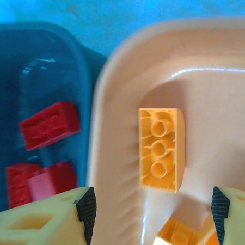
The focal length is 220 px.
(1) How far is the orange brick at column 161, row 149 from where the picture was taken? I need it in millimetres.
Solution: Roughly 170 mm.
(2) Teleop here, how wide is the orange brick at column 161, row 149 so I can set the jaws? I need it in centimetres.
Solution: Something like 3.6 cm.
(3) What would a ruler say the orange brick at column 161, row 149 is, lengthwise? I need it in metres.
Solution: I'd say 0.063 m.
